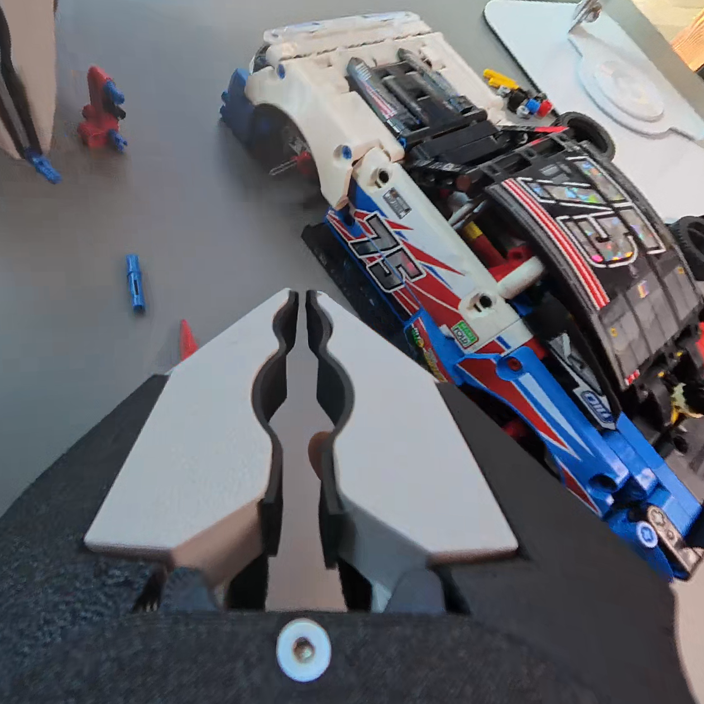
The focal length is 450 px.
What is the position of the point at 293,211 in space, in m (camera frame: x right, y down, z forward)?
(-0.029, -0.069, 0.215)

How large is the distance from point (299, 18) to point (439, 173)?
0.618ft

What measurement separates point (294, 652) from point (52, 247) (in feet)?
0.572

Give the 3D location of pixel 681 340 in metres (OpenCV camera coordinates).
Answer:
(0.126, -0.005, 0.189)

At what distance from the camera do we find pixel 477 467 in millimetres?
79

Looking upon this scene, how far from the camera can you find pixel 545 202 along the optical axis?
0.168 m

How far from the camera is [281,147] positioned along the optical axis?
0.745ft

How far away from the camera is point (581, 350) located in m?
0.160

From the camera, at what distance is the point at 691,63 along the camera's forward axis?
81.13 inches

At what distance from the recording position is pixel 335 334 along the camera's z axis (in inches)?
4.33

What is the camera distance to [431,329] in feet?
0.614

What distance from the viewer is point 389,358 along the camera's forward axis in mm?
103

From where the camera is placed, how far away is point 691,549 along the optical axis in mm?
161

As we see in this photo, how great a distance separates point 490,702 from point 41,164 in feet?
0.626

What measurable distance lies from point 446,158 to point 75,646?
194 mm

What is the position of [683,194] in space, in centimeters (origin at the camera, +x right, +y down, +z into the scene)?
(23.5, -11.4, 34.5)
